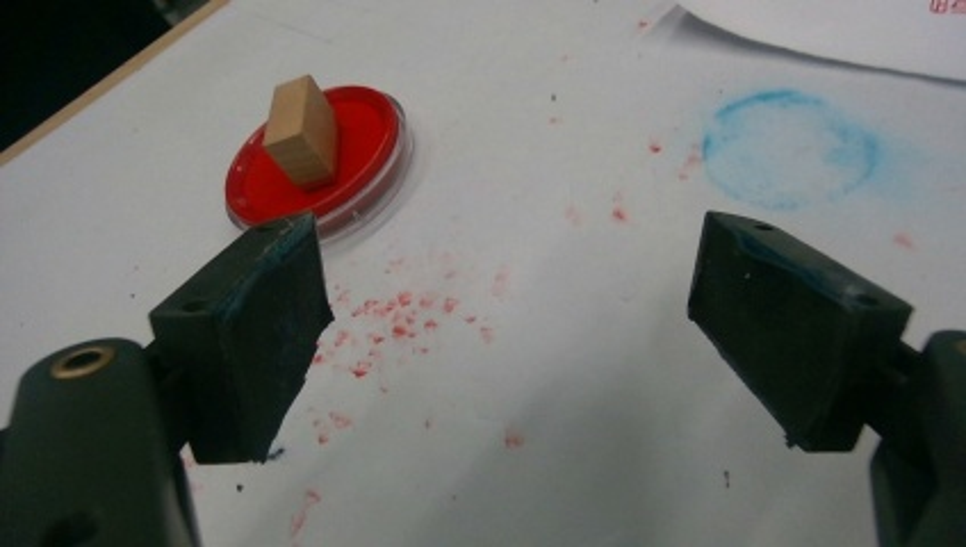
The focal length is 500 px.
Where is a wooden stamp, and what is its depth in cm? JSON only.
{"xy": [301, 131], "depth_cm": 16.4}
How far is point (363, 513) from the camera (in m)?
0.125
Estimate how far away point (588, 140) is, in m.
0.175
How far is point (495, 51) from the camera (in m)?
0.222
